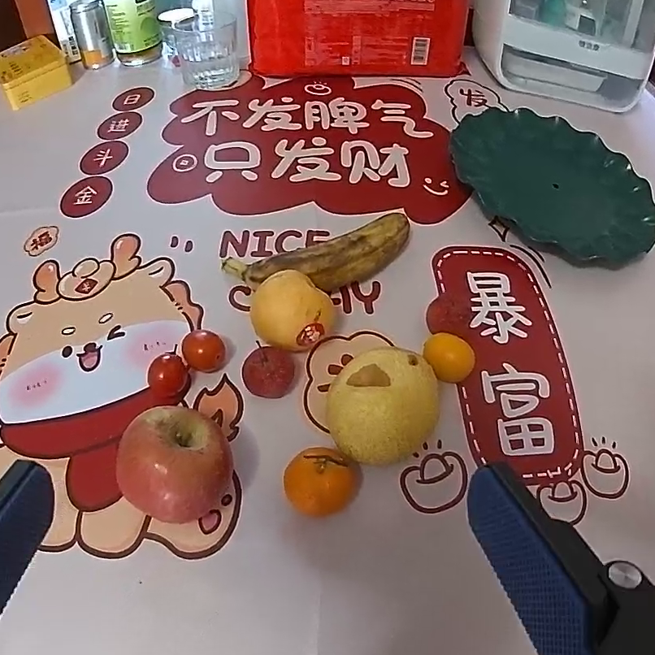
> If an object at the centre and the yellow box seen at (34, 54) were listed from left to right, would the yellow box seen at (34, 54) be listed after or before the centre object?
before
> Does hugging the right side of the frame give more or less clearance from the red apple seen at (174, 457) than hugging the left side?
more
> Counting pixel columns from the left edge, does the red apple come before the middle column?
yes
> Is a right pan the correct fix for the yellow box seen at (34, 54) being off-centre?
no
